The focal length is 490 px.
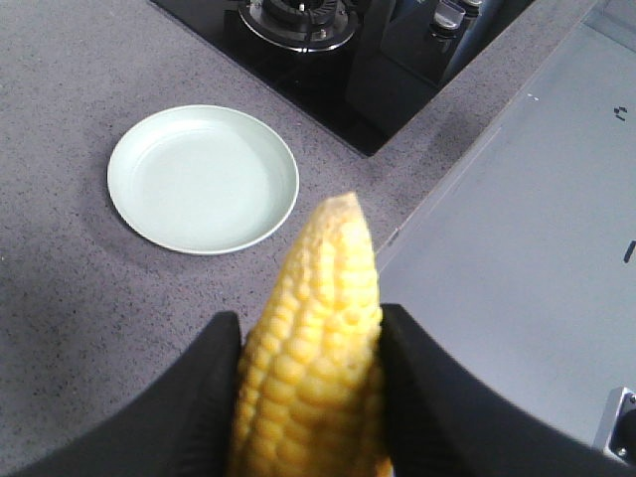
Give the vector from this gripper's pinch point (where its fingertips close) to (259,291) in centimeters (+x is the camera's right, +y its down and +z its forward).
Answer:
(-4.9, 4.7, 36.5)

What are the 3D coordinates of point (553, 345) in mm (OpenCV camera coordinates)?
(740, 403, 1511)

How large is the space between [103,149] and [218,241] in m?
0.176

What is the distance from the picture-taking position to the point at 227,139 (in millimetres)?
581

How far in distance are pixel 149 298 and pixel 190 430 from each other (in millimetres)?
418

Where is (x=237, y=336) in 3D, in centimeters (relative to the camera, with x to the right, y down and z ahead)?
(-1.6, 2.6, 10.6)

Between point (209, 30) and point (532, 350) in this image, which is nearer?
point (209, 30)

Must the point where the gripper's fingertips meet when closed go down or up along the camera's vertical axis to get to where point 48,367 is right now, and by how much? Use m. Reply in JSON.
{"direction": "down", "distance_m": 0.099}

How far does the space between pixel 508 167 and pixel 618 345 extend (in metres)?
0.721

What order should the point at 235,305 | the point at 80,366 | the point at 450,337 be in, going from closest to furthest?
the point at 80,366 < the point at 235,305 < the point at 450,337

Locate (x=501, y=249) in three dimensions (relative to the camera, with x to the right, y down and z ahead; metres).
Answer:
(0.650, 0.124, 1.681)

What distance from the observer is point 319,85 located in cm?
66.8

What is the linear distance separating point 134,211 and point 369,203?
258mm

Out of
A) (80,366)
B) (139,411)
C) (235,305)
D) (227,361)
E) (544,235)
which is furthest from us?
(544,235)

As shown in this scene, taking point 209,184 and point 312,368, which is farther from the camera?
point 209,184

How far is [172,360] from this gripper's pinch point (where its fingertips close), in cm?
35.1

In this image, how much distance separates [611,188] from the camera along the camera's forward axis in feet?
6.398

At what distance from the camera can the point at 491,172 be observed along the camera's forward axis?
6.160ft

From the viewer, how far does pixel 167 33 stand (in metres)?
0.681

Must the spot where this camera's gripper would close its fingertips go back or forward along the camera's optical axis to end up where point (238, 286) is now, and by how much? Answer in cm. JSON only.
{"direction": "forward", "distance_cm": 36.3}

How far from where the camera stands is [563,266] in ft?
5.537

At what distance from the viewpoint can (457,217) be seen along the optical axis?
5.664 feet

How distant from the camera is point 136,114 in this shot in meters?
0.587

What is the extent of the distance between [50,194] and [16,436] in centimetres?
23.2

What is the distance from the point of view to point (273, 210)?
53.0cm

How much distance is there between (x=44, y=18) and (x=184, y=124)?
268 millimetres
